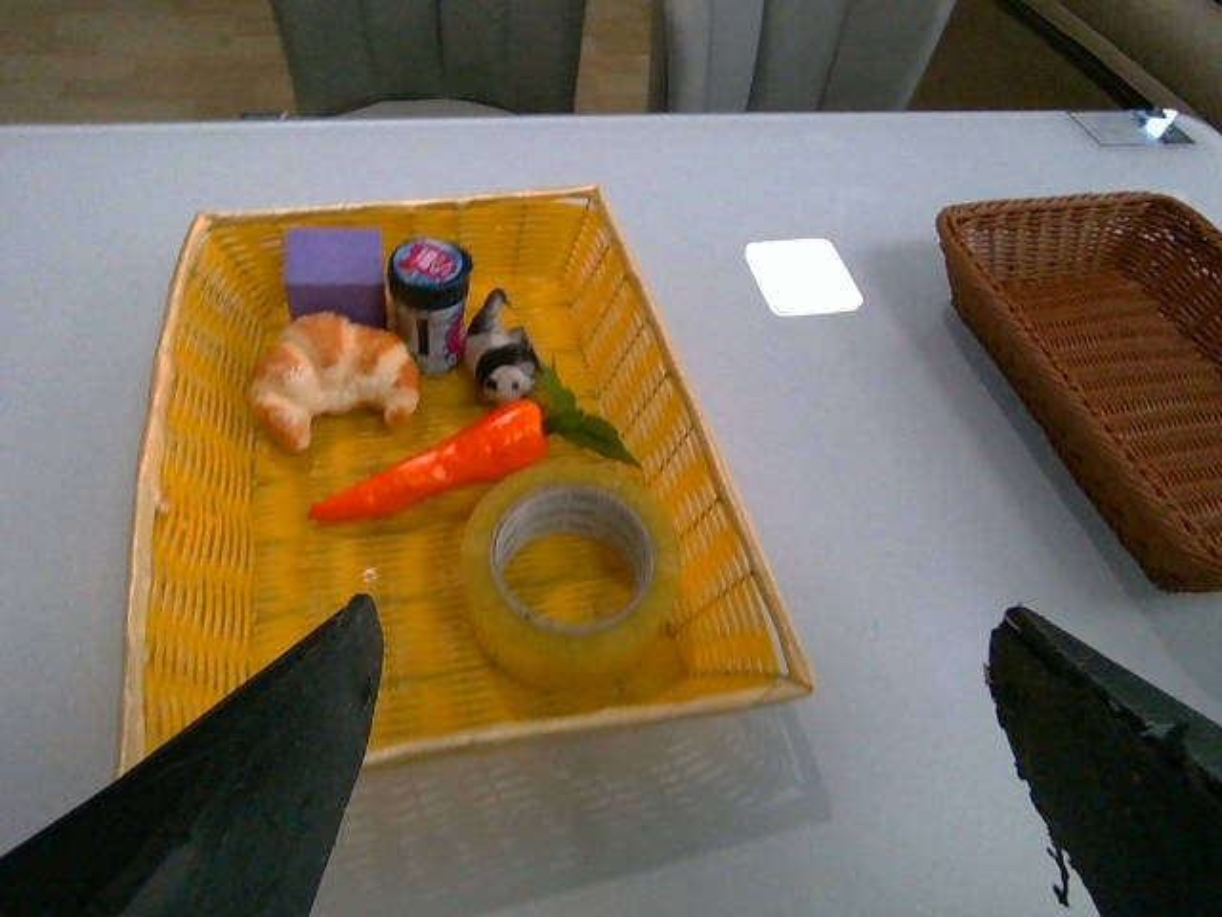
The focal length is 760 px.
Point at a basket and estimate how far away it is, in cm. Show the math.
Pixel: (235, 574)
Endpoints: (136, 499), (719, 457)
Apparent size = sqrt((719 - 136)**2 + (499 - 457)**2) = 585 px
Actual size ~ 29.0 cm
Depth = focal length * actual size / apparent size = 760 * 29.0 / 585 = 37.7 cm
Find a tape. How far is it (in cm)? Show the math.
Pixel: (554, 497)
Endpoints: (571, 461), (571, 688)
Apparent size = 688 - 461 = 227 px
Actual size ~ 11.9 cm
Depth = focal length * actual size / apparent size = 760 * 11.9 / 227 = 39.8 cm
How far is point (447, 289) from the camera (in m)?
0.450
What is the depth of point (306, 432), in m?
0.448
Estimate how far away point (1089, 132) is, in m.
0.853
